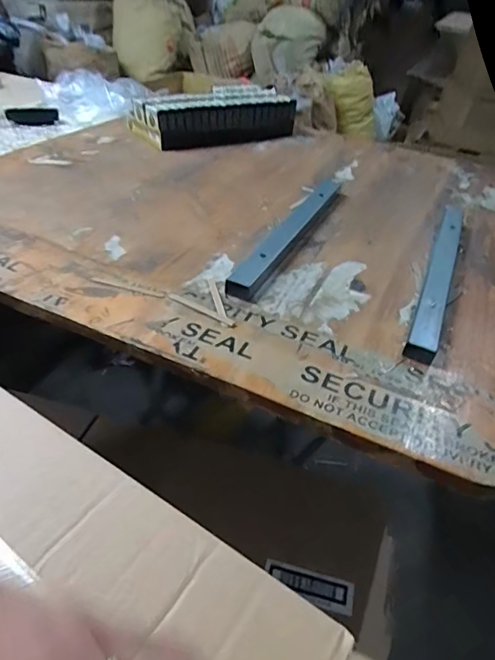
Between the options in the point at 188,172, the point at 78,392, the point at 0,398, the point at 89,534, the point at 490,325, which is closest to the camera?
the point at 89,534

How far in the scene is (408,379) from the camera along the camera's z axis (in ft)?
1.507

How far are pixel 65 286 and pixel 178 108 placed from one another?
0.587 m

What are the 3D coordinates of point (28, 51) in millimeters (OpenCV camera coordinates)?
(-1046, -1334, 2204)

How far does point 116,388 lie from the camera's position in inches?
60.93

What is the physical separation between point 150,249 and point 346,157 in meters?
0.571

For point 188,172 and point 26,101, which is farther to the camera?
point 26,101

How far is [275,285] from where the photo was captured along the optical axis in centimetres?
57.0

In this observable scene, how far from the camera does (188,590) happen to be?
0.296 m

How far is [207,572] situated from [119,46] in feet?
8.946

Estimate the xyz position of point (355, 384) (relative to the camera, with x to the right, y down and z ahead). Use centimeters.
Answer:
(10.5, 5.3, 44.5)

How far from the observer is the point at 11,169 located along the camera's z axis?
79.5cm

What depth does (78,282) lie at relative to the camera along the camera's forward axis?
21.57 inches

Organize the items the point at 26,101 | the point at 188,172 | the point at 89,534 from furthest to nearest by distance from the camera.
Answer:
1. the point at 26,101
2. the point at 188,172
3. the point at 89,534

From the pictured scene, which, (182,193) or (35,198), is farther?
(182,193)

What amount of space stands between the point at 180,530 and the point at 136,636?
0.102 meters

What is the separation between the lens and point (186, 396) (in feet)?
4.598

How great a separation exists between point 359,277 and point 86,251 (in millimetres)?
358

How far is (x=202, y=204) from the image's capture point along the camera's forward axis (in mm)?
741

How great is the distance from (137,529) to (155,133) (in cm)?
82.8

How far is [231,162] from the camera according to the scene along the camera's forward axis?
0.923 metres

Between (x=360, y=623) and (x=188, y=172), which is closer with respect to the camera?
(x=360, y=623)

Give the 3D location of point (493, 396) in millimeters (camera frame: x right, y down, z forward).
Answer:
(239, 64, 448)
